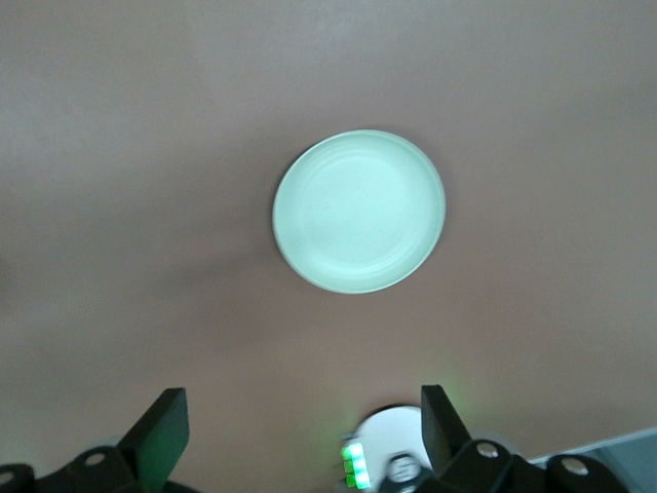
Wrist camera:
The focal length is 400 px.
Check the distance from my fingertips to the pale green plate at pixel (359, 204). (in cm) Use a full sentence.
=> Distance from the claw tips to the pale green plate at pixel (359, 204) is estimated at 39.6 cm.
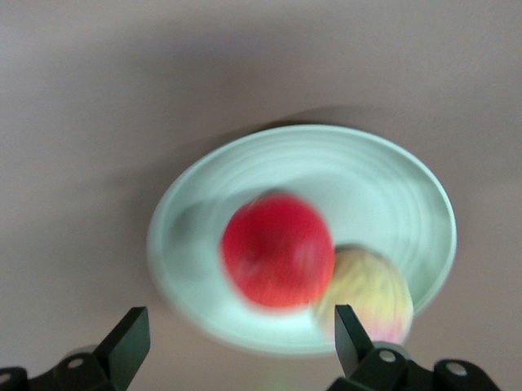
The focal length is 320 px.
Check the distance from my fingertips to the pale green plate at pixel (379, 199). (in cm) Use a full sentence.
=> Distance from the claw tips to the pale green plate at pixel (379, 199) is estimated at 13.8 cm.
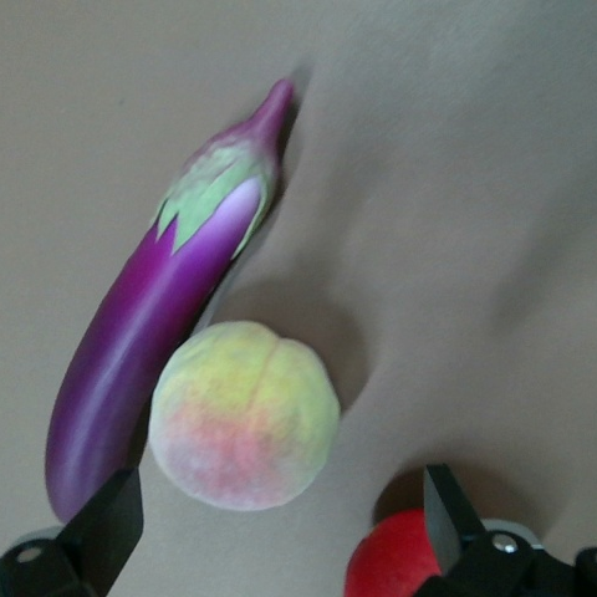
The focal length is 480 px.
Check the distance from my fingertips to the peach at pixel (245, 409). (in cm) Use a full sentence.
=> Distance from the claw tips to the peach at pixel (245, 409) is estimated at 2.8 cm.
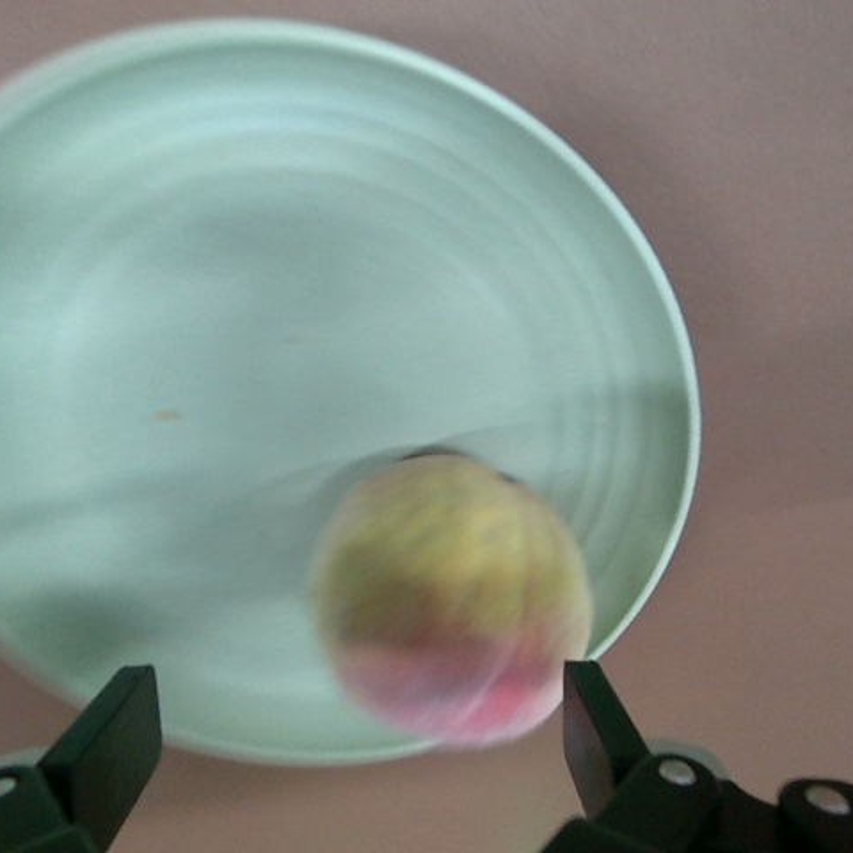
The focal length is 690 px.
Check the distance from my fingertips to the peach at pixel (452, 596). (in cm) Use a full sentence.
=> Distance from the claw tips to the peach at pixel (452, 596) is estimated at 2.9 cm.
